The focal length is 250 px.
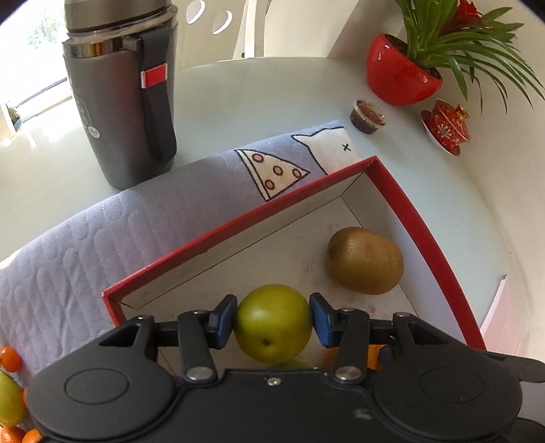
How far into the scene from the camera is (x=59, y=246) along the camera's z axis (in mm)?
143

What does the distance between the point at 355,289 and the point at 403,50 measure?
452mm

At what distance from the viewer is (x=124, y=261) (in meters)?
0.161

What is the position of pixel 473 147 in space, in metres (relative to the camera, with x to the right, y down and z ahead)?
(0.435, -0.199, 0.397)

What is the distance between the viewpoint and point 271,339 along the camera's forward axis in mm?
117

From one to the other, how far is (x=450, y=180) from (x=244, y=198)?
404mm

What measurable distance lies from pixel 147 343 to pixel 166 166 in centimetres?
17.2

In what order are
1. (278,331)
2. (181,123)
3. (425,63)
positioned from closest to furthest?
(278,331) < (181,123) < (425,63)

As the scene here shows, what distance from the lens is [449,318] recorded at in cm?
18.8

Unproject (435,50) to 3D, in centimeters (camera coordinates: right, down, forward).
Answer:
(26.9, -31.2, 26.8)

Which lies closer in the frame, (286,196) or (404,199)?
(286,196)

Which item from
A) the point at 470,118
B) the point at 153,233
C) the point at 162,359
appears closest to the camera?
the point at 162,359

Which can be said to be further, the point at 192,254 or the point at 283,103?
the point at 283,103

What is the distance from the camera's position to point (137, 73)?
0.104 meters

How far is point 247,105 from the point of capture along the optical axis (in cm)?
28.8

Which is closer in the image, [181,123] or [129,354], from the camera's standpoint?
[129,354]

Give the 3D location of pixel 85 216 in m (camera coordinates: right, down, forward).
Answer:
(-0.145, -0.017, 0.157)

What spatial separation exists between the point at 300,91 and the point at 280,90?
0.113ft

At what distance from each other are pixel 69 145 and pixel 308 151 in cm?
26.8

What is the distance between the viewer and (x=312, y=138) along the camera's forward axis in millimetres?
240

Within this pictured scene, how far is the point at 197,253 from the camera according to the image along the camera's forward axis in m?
0.137

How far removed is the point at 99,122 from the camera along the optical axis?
0.126m

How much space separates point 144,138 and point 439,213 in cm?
39.1
